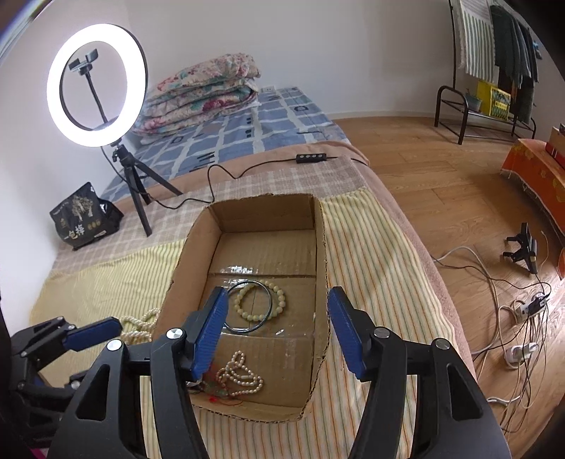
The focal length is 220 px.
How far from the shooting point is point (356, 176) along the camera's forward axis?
39.1 cm

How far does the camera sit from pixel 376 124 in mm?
1330

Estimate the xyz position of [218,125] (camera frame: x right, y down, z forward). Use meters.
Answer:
(-0.271, -0.496, 0.871)

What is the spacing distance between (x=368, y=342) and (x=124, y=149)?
1.619 feet

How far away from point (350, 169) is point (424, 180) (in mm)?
717

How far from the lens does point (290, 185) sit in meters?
0.418

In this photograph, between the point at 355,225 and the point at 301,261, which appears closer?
the point at 301,261

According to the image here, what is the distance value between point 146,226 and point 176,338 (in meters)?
0.424

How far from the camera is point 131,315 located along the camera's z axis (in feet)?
0.921

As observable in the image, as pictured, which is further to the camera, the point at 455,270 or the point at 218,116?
the point at 218,116

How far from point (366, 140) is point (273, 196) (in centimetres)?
115.5

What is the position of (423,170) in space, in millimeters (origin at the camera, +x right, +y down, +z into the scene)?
(746, -329, 897)

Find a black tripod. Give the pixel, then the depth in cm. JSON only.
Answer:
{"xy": [135, 183], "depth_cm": 37.9}

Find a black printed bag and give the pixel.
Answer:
(83, 217)

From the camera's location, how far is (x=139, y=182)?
1.338ft

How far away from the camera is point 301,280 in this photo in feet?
0.883

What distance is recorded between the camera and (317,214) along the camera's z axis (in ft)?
0.906

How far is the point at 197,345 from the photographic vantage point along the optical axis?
0.243ft

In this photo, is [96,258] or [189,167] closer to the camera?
[96,258]
